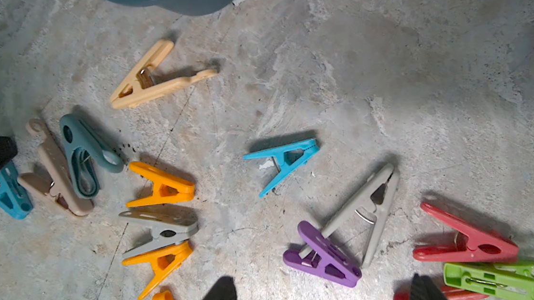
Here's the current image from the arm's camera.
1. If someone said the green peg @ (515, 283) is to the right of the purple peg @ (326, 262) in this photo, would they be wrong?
no
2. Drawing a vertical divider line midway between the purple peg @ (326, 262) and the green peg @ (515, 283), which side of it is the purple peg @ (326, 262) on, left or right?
left
